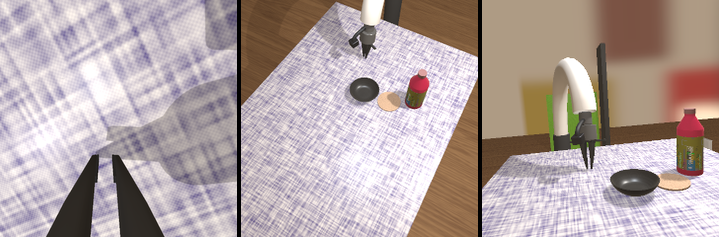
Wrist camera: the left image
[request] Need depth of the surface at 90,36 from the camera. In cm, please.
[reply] 8.6 cm
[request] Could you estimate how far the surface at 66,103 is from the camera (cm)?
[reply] 9.3 cm
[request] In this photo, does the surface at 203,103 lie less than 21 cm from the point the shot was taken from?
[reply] yes
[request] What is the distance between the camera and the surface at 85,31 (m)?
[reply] 0.085 m
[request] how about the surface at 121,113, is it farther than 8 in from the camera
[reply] no
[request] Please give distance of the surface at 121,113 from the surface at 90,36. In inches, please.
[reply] 2.1 in
